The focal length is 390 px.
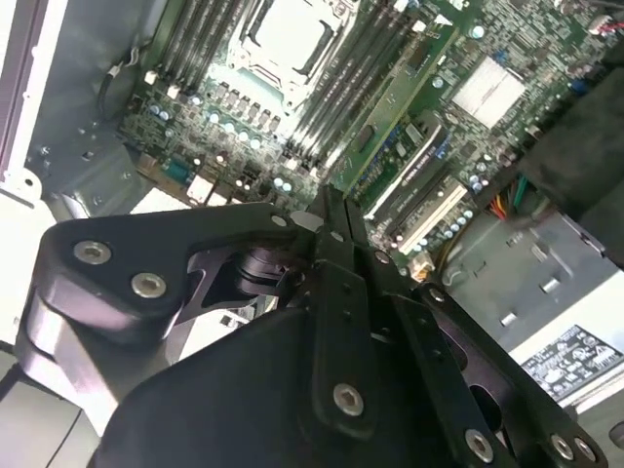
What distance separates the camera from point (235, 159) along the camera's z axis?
359 mm

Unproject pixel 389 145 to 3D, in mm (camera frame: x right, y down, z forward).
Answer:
(66, -71, 323)

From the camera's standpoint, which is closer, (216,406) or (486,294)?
(216,406)

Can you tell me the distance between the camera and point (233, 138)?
34.9cm

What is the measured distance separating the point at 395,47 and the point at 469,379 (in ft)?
0.890

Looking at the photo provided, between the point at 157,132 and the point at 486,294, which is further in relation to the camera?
the point at 157,132

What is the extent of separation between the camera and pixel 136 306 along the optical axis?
6.9 cm

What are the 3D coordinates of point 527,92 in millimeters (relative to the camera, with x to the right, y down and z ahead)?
(180, -115, 317)

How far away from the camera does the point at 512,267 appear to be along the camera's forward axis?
307mm

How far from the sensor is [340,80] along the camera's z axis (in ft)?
1.042

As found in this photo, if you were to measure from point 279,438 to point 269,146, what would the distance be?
31.2 centimetres

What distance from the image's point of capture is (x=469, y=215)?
1.202 ft

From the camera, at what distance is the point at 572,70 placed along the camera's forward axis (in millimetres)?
306

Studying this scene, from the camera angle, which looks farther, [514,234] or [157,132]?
[157,132]

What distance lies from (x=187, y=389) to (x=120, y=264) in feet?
0.095

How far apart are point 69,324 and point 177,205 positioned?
279mm

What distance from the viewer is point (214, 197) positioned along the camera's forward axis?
34.9cm

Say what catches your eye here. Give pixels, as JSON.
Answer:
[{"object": "stick", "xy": [395, 117]}]
